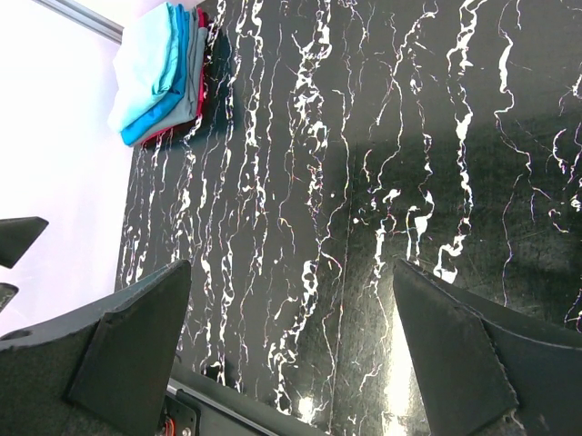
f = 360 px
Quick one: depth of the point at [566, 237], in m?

0.30

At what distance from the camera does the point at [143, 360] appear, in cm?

10

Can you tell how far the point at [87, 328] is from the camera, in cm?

8

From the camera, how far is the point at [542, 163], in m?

0.32

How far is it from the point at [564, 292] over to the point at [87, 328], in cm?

35

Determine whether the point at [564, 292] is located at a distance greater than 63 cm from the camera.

No.

